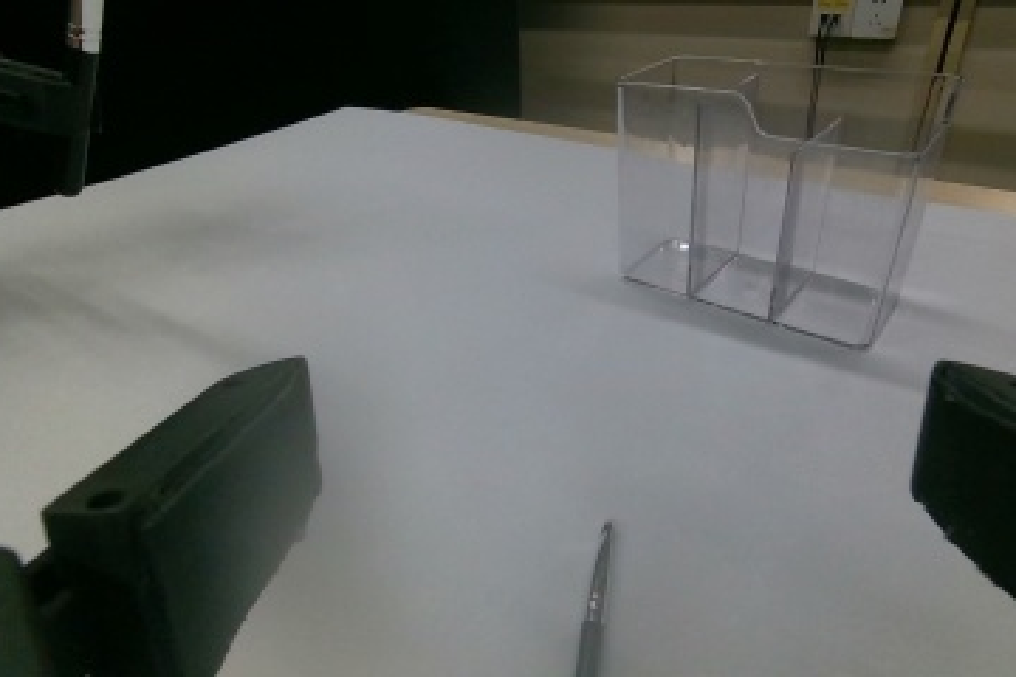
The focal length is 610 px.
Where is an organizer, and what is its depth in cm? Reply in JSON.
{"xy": [780, 153], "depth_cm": 23.9}
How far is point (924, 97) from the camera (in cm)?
25.4
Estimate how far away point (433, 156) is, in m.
0.516
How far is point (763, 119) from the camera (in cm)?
29.4
